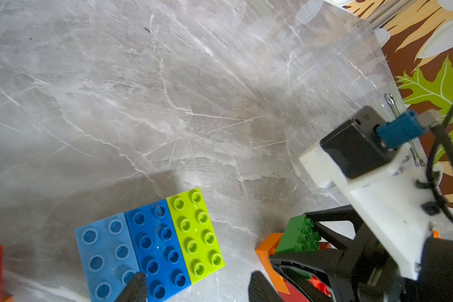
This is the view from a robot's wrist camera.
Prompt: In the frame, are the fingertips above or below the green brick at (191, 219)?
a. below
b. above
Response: a

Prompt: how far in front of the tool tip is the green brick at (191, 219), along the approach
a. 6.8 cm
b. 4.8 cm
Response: a

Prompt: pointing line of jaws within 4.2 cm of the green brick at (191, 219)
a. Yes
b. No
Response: a

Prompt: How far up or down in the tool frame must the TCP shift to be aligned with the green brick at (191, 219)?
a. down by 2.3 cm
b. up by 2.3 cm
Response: a

